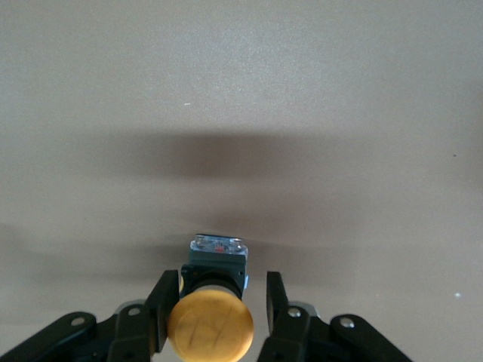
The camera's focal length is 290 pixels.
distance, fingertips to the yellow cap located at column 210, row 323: 1.4in
